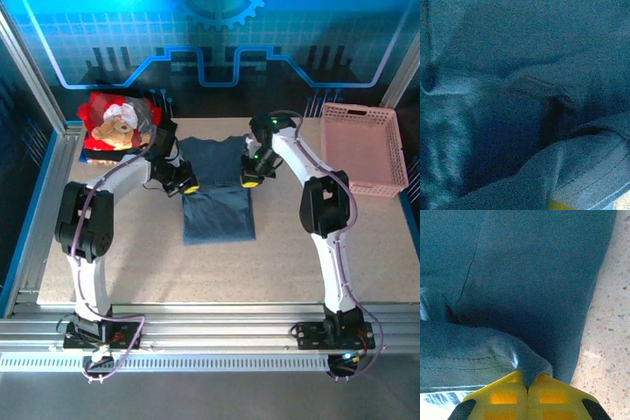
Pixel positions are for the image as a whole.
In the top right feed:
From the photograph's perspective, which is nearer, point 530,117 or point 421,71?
point 421,71

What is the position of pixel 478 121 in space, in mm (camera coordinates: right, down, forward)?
(-27, 10, 154)

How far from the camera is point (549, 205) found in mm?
84

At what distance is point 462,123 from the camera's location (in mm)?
150

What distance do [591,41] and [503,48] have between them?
7.1 cm

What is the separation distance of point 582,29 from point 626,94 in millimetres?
77

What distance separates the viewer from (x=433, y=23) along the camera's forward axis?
0.126 m

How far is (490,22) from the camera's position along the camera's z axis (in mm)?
143

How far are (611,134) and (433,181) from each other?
0.103 meters

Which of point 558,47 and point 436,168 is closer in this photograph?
point 436,168

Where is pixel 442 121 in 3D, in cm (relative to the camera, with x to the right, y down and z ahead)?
(-4.4, 0.9, 14.4)

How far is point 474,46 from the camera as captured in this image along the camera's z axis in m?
0.141

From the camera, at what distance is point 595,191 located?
0.418ft

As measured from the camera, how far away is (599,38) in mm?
192

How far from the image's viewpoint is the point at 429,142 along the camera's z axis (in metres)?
0.142

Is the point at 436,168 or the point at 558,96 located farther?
the point at 558,96

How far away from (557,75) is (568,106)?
0.025 m
